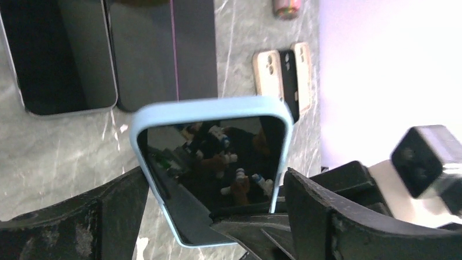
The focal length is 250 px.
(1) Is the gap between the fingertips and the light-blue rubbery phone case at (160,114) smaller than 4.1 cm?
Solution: no
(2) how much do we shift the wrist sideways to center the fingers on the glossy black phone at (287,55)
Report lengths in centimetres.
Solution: right 12.7 cm
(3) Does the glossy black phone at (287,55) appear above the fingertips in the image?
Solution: yes
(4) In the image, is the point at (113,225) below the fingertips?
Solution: yes
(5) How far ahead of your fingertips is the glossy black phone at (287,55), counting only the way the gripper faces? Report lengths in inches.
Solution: 14.8 in
